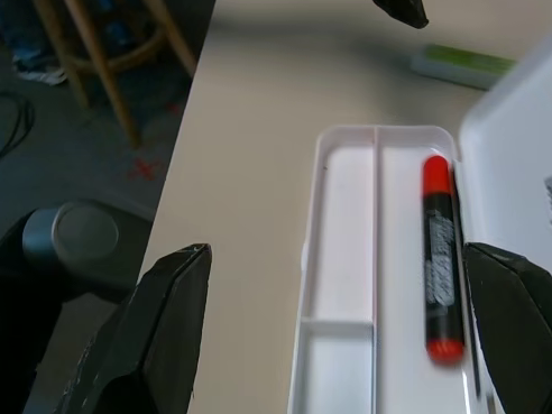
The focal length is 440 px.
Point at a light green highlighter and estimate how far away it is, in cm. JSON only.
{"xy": [470, 69], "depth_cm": 30.5}
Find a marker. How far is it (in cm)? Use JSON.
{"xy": [442, 327], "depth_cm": 20.5}
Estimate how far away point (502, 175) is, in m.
0.233
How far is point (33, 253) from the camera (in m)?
0.395
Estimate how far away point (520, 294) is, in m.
0.093
